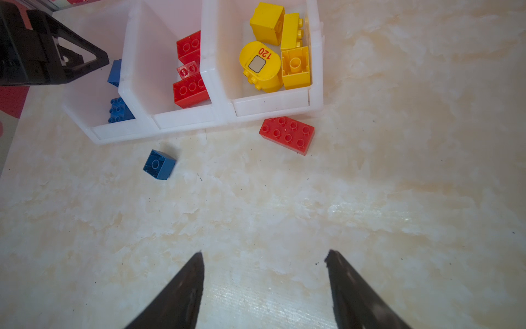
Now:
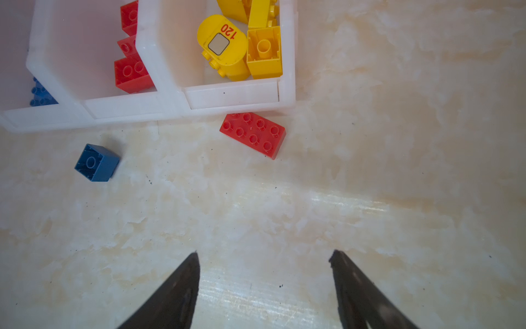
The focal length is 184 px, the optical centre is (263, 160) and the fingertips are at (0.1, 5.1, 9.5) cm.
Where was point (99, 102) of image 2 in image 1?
[164, 116]
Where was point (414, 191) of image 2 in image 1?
[434, 176]
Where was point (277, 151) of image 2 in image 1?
[308, 148]
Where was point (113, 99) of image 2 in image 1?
[175, 112]
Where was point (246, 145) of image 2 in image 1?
[282, 144]
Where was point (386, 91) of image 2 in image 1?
[403, 92]
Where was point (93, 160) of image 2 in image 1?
[157, 162]
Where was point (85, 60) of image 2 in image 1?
[155, 84]
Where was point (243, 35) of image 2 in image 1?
[277, 55]
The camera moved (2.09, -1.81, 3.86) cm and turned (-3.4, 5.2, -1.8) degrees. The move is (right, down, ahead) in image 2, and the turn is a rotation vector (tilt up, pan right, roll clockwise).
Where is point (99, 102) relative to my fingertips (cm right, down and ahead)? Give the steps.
Match in image 1: (164, 116)
Lens distortion: small
With the camera's turn undone = (164, 116) rotated by (3.4, -5.2, 1.8) degrees = (141, 98)
Parallax in x = 141 - 99 = 42 px
Pixels from centre = 141 - 263 = -122 px
Depth = (focal length × move right - pixels from centre × move ahead) / parallax = (184 × 2.09 - (-122) × 3.86) / 42 = (384.56 - (-470.92)) / 42 = 855.48 / 42 = 20.4 cm
Right of the camera ≈ -18.3 cm
Down from the camera ≈ -5.9 cm
From the fingertips = (right, down, depth) - fingertips = (-18.3, -5.9, 20.4) - (0.1, 5.1, 9.5) = (-18.4, -11.0, 10.9) cm
If I closed now, would that point be between the fingertips? no
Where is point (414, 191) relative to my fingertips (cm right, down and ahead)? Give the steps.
Match in image 1: (434, 176)
Lens distortion: small
With the camera's turn undone = (434, 176) rotated by (3.4, -5.2, 1.8) degrees = (404, 169)
Parallax in y = 169 - 191 = -22 px
Pixels from centre = 169 - 160 = 9 px
Depth = (focal length × move down - pixels from centre × move ahead) / parallax = (184 × (-1.81) - 9 × 3.86) / (-22) = (-333.04 - 34.74) / (-22) = -367.78 / (-22) = 16.7 cm
Right of the camera ≈ 13.7 cm
Down from the camera ≈ 2.6 cm
From the fingertips = (right, down, depth) - fingertips = (13.7, 2.6, 16.7) - (0.1, 5.1, 9.5) = (13.6, -2.5, 7.2) cm
If I closed now, would that point be between the fingertips? no
